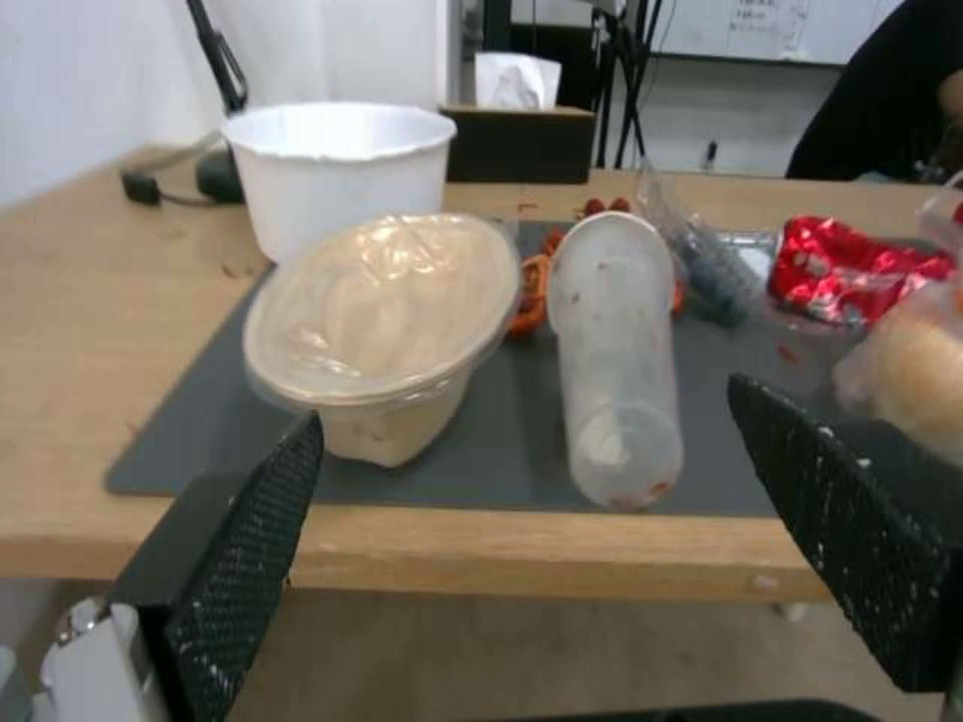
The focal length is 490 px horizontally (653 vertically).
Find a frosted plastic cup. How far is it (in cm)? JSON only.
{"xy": [618, 362], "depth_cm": 25.2}
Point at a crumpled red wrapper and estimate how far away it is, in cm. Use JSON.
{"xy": [854, 266], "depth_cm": 43.0}
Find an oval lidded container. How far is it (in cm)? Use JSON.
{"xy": [382, 320], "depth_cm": 32.3}
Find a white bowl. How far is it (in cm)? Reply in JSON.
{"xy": [335, 166], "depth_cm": 39.6}
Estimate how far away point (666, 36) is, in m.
2.32
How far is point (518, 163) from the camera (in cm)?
71.1
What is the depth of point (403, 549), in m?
0.24
